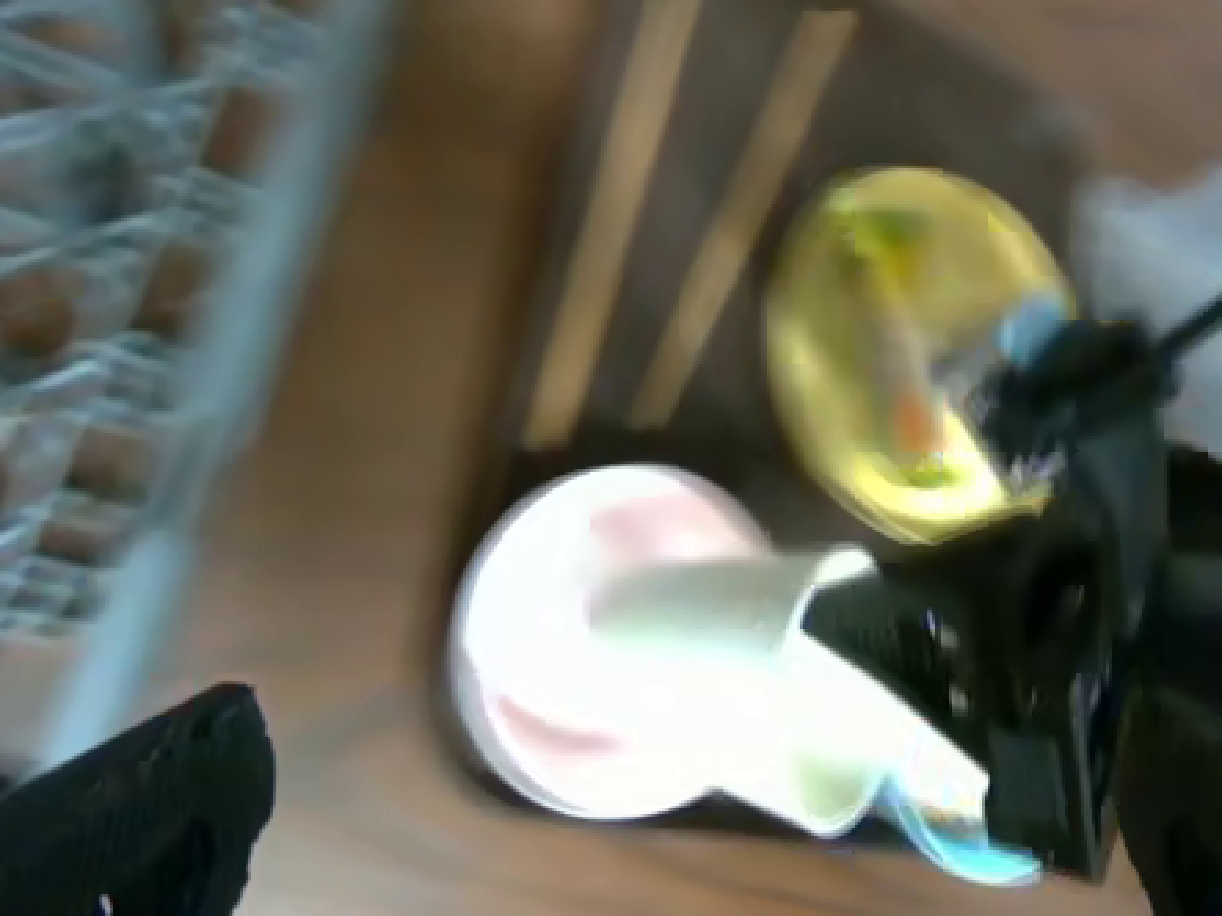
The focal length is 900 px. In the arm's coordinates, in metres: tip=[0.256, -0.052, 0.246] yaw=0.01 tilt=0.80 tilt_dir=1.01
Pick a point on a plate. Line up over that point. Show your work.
Plate: pixel (859, 282)
Where the gripper would land: (332, 635)
Error right in the picture ~ 0.222 m
Error up in the picture ~ 0.162 m
Picture right, in the arm's axes = (cos(yaw), sin(yaw)) = (cos(0.01), sin(0.01)) = (1.000, 0.010)
Picture up, in the arm's axes = (-sin(yaw), cos(yaw)) = (-0.010, 1.000)
Move = error right * picture right + error up * picture up = 0.222 * (1.000, 0.010) + 0.162 * (-0.010, 1.000) = (0.220, 0.164) m
New position = tip + move = (0.256, -0.052) + (0.220, 0.164) = (0.476, 0.112) m
Distance to move = sqrt(0.220**2 + 0.164**2) = 0.274 m
Already lined up (within 0.02 m)? 0.274 >= 0.02, so no
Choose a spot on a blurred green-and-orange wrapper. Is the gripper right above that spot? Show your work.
Blurred green-and-orange wrapper: pixel (906, 406)
Where the gripper would land: (332, 635)
Error right in the picture ~ 0.250 m
Error up in the picture ~ 0.105 m
Picture right, in the arm's axes = (cos(yaw), sin(yaw)) = (cos(0.01), sin(0.01)) = (1.000, 0.010)
Picture up, in the arm's axes = (-sin(yaw), cos(yaw)) = (-0.010, 1.000)
Move = error right * picture right + error up * picture up = 0.250 * (1.000, 0.010) + 0.105 * (-0.010, 1.000) = (0.249, 0.107) m
New position = tip + move = (0.256, -0.052) + (0.249, 0.107) = (0.505, 0.055) m
Distance to move = sqrt(0.249**2 + 0.107**2) = 0.271 m
Lined up (within 0.02 m)? 0.271 >= 0.02, so no
